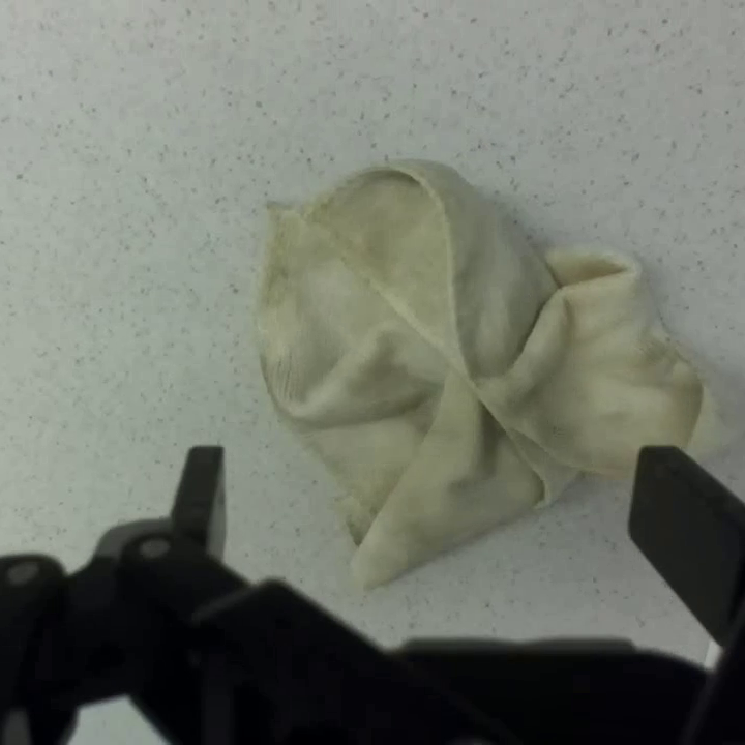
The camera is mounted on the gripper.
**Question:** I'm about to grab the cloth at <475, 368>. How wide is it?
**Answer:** 6.0 inches

